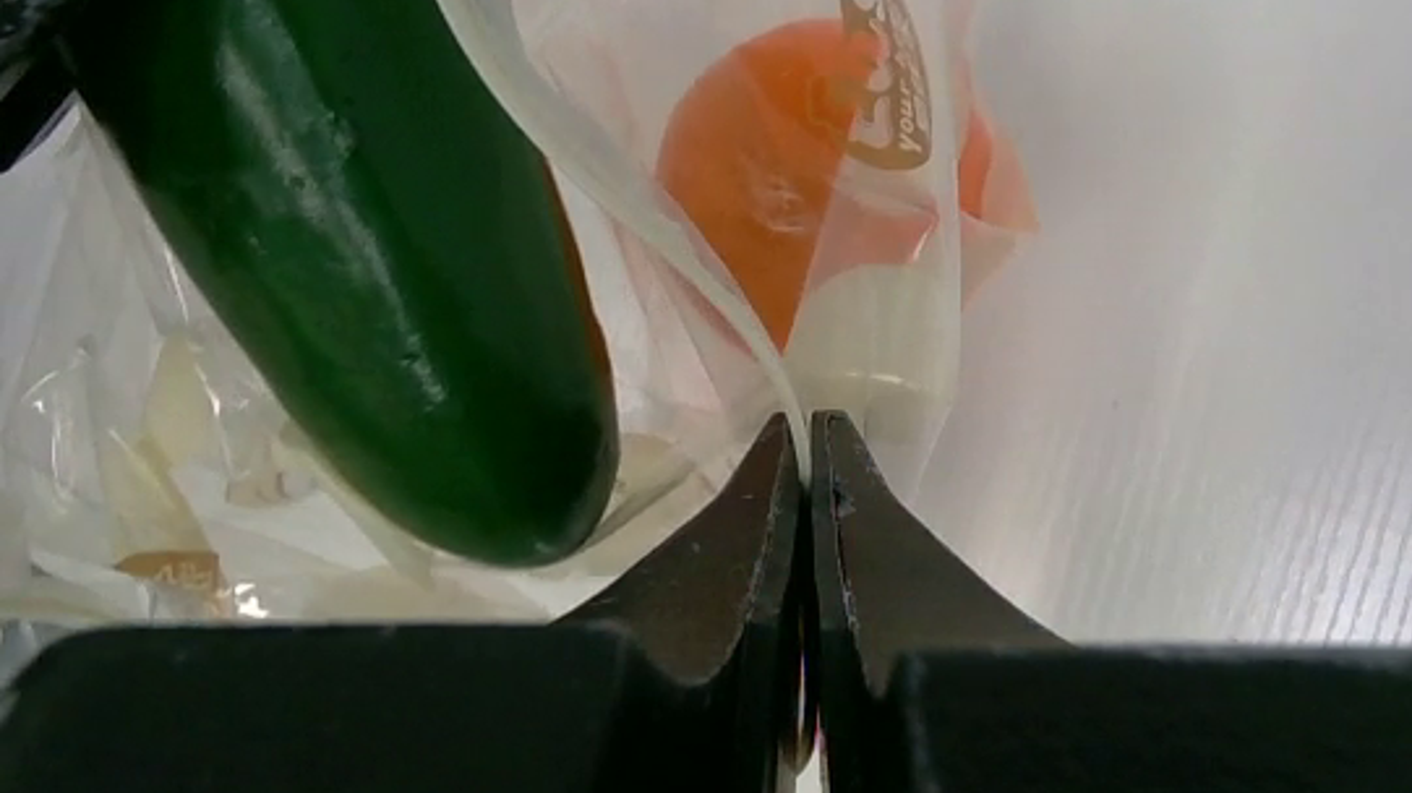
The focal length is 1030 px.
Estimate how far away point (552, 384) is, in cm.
12.2
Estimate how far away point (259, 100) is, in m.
0.103
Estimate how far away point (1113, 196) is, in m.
0.291
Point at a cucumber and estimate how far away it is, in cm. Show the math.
Pixel: (345, 191)
Endpoints: (170, 242), (498, 106)
Apparent size = √((498 − 170)² + (242 − 106)²) = 355 px
Actual size ≈ 3.9 cm
Distance from the camera = focal length × actual size / apparent size = 1030 × 3.9 / 355 = 11.3 cm
